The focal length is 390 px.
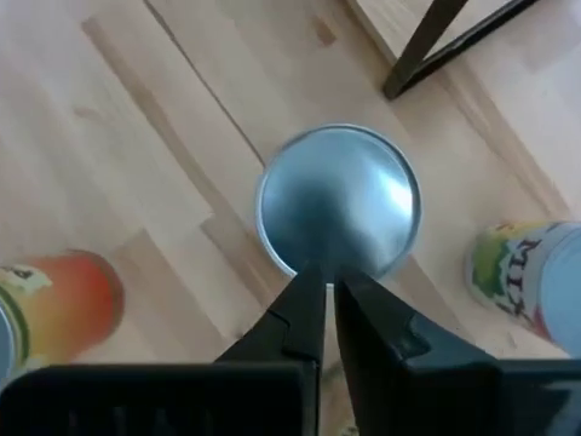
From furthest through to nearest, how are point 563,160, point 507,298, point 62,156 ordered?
1. point 62,156
2. point 563,160
3. point 507,298

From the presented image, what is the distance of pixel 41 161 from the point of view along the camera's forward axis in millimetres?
270

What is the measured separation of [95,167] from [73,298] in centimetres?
9.6

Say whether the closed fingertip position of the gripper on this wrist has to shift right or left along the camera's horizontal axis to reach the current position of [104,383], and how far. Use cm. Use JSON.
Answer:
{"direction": "left", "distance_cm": 3.0}

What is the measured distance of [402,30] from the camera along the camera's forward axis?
0.206 m

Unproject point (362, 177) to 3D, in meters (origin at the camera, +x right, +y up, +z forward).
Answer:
(0.028, 0.016, 0.151)

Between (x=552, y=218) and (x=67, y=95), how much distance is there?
327mm

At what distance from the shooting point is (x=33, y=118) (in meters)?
0.271

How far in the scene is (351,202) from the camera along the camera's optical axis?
0.494ft

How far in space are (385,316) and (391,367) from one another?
13mm

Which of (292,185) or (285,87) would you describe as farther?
(285,87)

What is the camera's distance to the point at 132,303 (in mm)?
260

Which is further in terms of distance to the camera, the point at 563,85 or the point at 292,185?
the point at 563,85

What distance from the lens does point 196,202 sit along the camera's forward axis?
0.845 ft

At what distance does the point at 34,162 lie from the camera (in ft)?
0.887

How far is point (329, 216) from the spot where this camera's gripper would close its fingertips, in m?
0.046

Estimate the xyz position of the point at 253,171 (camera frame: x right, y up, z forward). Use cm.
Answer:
(-2.4, 3.0, 25.5)

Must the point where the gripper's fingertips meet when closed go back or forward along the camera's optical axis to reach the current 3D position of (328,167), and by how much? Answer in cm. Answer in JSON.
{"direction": "forward", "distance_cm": 4.2}

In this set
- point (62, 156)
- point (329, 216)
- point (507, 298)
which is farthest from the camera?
point (62, 156)

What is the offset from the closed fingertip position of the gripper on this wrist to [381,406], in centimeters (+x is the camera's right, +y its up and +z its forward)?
(0.2, -1.3, -4.4)

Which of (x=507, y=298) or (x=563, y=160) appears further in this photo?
(x=563, y=160)

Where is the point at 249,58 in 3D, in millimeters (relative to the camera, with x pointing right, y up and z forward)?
(-26, 104, 256)

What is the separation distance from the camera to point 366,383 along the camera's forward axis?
2.92 inches

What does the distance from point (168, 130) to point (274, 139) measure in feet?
0.230

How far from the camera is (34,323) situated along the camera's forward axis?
6.95 inches

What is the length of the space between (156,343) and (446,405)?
248 mm

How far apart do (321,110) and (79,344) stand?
194 mm
